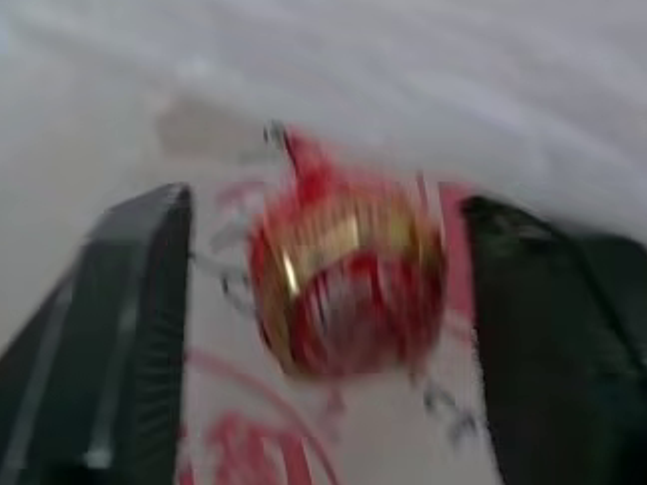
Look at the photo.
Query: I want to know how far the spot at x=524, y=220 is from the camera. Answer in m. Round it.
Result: 0.09 m
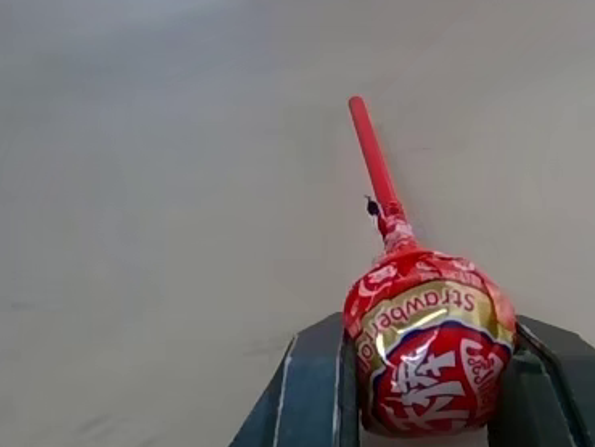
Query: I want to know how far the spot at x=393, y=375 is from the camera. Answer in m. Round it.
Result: 0.08 m
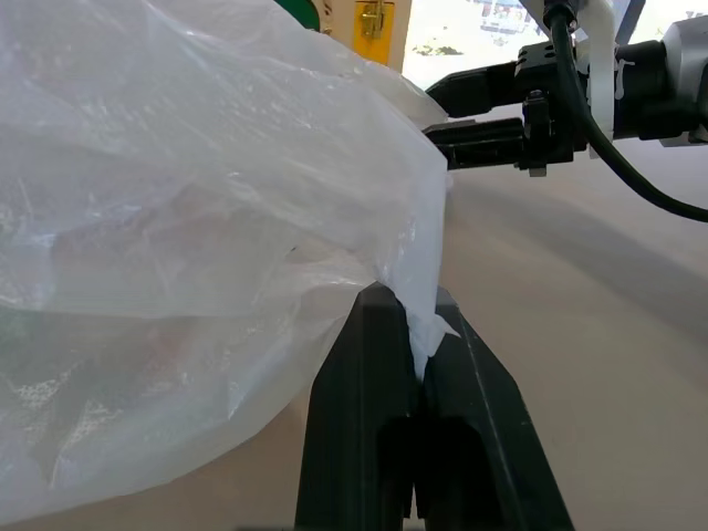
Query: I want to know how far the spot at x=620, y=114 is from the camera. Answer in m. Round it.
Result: 0.21 m
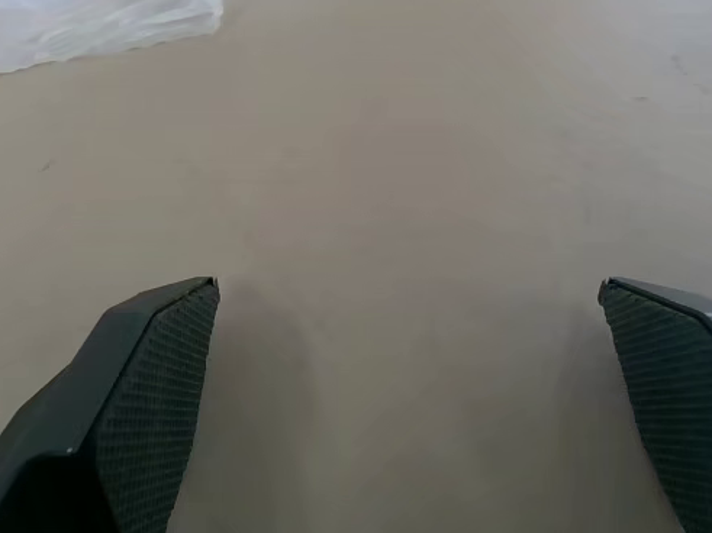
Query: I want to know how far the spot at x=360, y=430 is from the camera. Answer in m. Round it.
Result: 0.10 m
